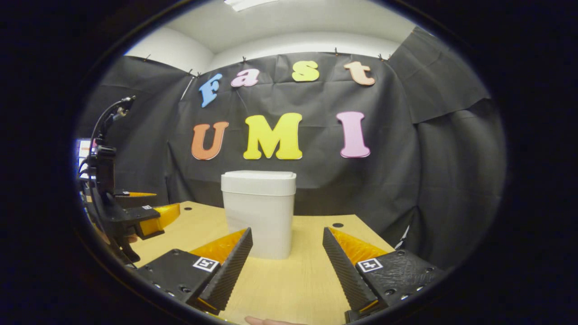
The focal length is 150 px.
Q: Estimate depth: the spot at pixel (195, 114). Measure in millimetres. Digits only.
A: 916
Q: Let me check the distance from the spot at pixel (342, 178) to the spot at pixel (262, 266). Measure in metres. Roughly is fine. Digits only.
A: 0.61
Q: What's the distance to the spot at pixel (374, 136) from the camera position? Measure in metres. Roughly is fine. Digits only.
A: 0.70
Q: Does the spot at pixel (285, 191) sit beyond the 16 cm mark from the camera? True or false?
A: true
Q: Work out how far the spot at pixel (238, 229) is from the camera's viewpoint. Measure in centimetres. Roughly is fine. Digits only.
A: 36
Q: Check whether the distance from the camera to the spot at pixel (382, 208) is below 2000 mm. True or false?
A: true
